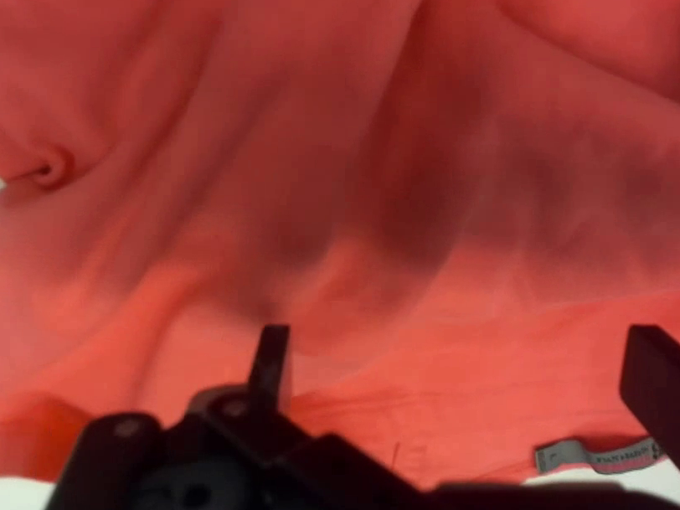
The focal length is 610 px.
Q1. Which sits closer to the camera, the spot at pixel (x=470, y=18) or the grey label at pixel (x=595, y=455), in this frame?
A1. The spot at pixel (x=470, y=18) is closer to the camera.

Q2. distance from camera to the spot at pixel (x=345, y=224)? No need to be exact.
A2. The depth is 16 centimeters.

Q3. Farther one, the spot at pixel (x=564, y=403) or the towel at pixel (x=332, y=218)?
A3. It would be the spot at pixel (x=564, y=403).

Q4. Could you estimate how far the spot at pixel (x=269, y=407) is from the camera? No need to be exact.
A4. Depth: 12 centimeters.

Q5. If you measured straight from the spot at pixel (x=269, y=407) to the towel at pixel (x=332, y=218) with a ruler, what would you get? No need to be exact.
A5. Around 6 centimeters, point to point.

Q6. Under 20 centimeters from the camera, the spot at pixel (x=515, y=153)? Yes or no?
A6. Yes.

